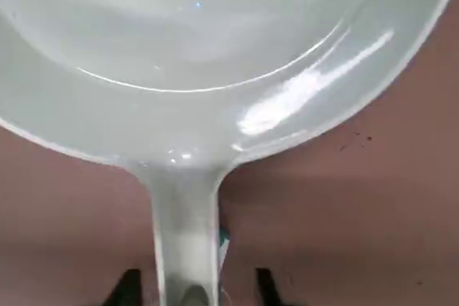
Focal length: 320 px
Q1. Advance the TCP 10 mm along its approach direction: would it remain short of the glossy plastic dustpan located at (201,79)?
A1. yes

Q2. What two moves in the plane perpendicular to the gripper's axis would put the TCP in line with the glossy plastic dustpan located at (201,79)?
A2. left 1 mm and up 102 mm

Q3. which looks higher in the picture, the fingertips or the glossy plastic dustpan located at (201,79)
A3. the glossy plastic dustpan located at (201,79)

